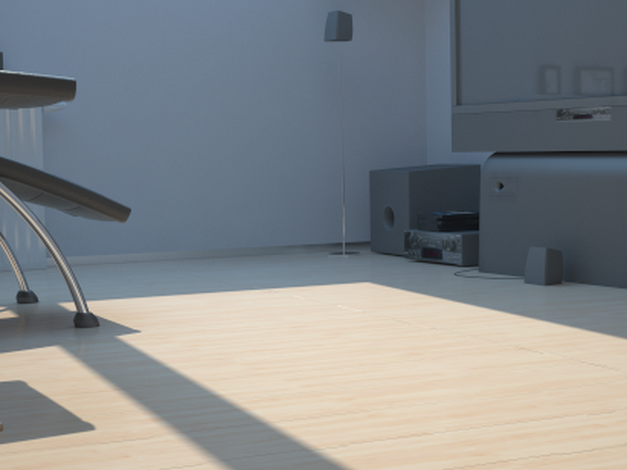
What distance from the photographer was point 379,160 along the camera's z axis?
695 centimetres

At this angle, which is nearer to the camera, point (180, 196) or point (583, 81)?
point (583, 81)

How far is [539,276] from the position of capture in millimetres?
4987

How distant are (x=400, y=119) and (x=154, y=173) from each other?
135 centimetres

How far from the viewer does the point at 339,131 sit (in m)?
6.85

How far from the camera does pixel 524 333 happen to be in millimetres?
3718

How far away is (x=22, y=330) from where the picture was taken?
4.03 meters

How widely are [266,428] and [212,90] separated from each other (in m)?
4.18

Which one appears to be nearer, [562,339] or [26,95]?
[26,95]

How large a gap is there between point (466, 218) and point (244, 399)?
3290 mm

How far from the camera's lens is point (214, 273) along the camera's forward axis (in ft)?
18.8

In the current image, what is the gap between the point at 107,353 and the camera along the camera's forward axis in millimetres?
3527

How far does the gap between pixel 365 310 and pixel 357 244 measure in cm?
261

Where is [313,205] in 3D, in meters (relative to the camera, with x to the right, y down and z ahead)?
(0.00, -0.15, 6.81)

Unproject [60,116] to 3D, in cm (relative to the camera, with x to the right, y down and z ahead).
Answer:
(-116, -54, 625)

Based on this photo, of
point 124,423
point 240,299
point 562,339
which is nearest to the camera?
point 124,423

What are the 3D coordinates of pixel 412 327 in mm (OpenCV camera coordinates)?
(287, 266, 3896)

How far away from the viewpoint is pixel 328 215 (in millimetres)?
6847

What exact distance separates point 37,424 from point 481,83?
3.35 metres

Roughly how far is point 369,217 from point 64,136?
64.0 inches

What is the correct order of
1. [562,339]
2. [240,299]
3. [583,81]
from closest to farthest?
[562,339], [240,299], [583,81]

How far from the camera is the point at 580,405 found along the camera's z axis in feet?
8.78

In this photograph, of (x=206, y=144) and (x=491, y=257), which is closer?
(x=491, y=257)
